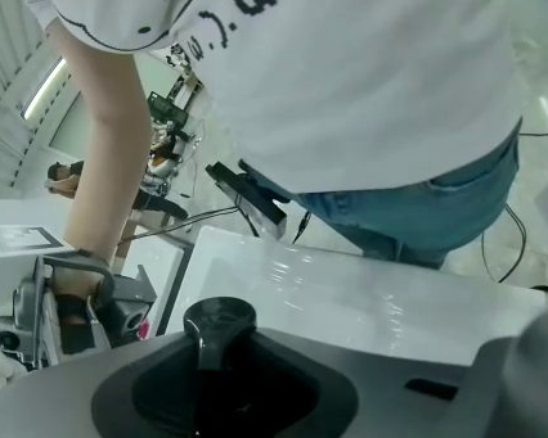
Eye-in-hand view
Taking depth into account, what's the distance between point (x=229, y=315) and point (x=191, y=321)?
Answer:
0.020 meters
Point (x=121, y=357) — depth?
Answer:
0.046 meters
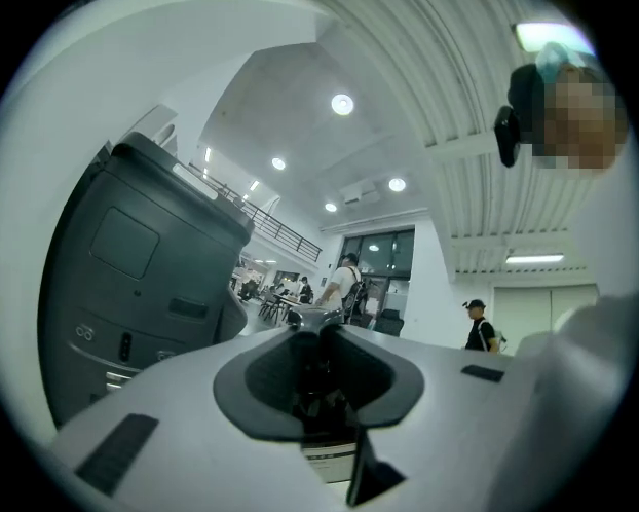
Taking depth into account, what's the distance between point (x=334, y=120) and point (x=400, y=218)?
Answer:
3.739 meters
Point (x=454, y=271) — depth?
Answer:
3.016 meters
